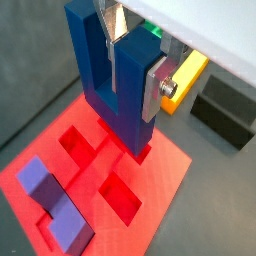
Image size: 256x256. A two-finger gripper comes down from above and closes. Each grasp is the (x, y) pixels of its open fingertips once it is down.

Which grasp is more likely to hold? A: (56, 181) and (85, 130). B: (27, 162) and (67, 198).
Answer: B

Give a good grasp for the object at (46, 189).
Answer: [[28, 208], [52, 162]]

